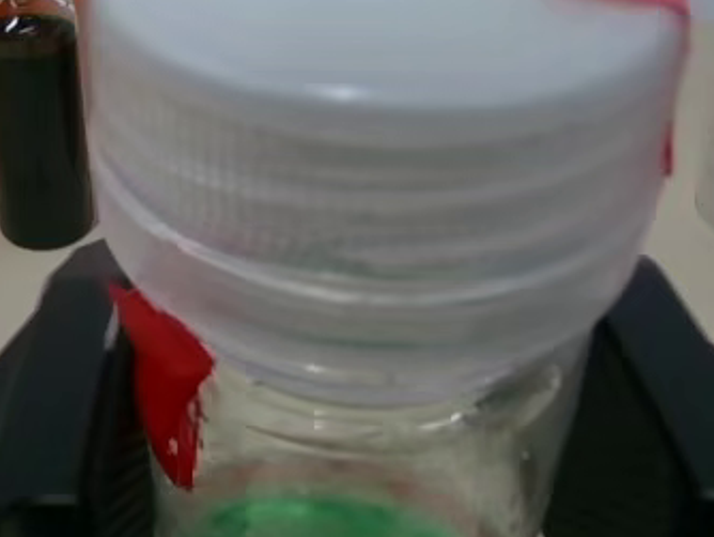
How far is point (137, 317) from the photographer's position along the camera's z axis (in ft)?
0.207

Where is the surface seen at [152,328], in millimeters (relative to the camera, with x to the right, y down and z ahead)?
(-15, 4, 62)

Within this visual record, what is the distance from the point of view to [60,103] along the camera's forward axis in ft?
0.934

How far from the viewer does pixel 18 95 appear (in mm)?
273

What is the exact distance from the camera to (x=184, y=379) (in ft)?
0.206

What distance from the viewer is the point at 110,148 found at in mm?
59

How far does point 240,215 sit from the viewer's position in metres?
0.055

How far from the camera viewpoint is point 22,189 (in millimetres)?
296

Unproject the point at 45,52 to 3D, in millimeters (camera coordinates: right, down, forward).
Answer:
(-106, -74, 271)

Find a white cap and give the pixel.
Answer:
(385,28)

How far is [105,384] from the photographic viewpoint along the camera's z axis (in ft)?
0.198
